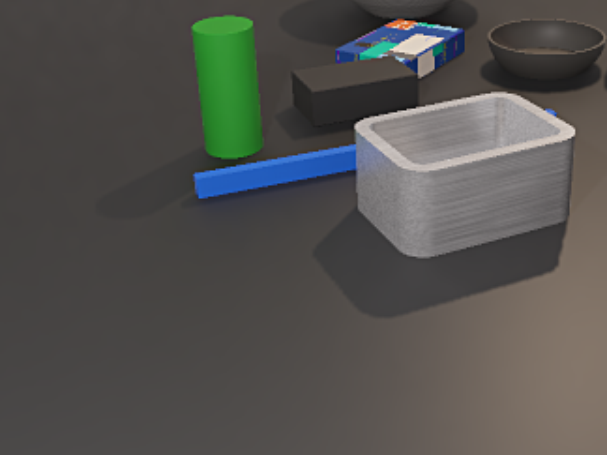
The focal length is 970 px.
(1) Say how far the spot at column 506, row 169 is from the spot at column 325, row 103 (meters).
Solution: 0.19 meters.
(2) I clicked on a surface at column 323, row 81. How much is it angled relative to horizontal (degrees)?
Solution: 2 degrees.
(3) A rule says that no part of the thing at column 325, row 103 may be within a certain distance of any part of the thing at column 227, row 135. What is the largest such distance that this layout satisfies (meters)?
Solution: 0.04 meters.
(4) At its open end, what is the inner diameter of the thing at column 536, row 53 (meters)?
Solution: 0.09 meters.
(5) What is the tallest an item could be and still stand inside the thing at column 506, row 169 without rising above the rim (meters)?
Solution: 0.04 meters.
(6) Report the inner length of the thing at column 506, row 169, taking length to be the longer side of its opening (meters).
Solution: 0.09 meters.
